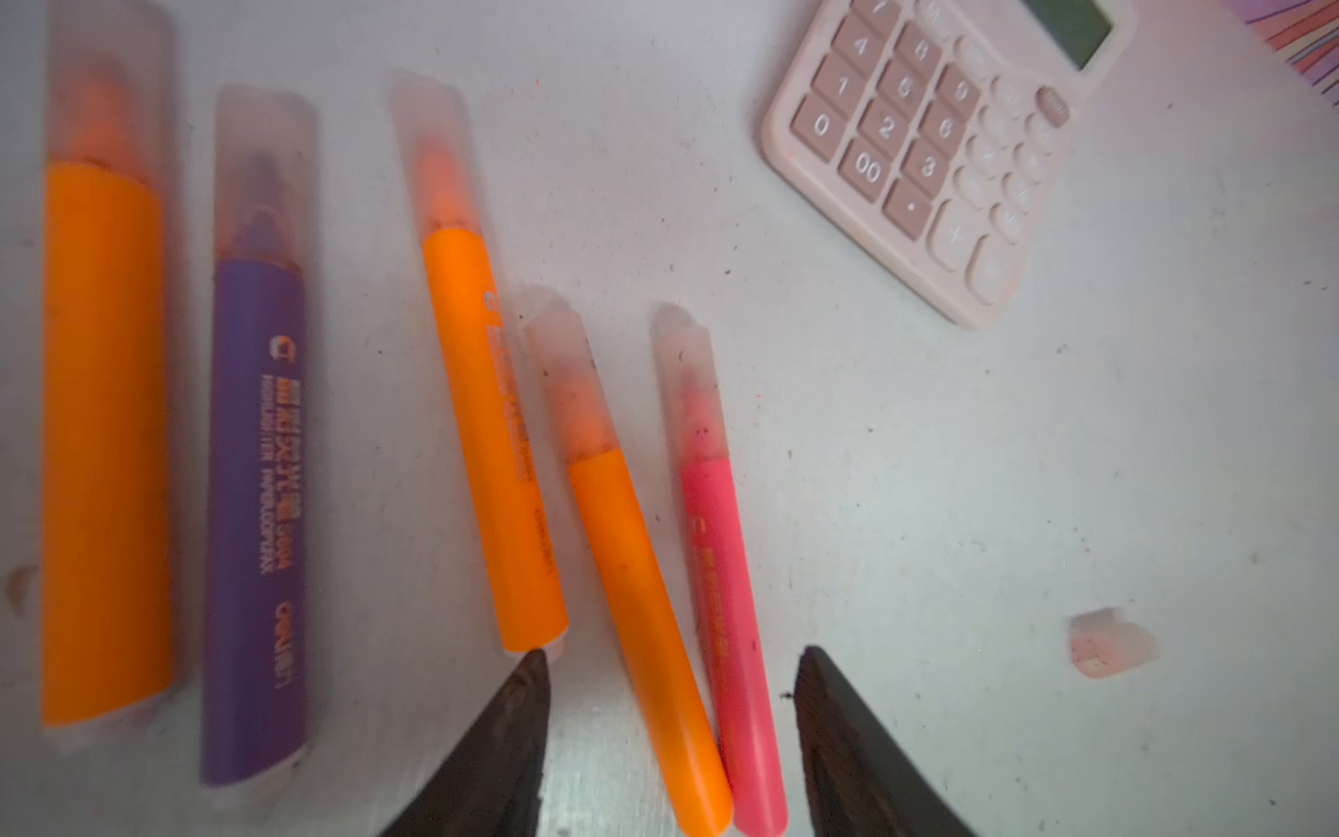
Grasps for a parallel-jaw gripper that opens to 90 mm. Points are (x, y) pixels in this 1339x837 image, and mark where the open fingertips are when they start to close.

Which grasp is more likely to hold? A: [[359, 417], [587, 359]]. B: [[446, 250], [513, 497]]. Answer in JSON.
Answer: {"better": "A", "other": "too_narrow"}

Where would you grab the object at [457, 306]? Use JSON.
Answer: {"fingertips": [[398, 394], [555, 365]]}

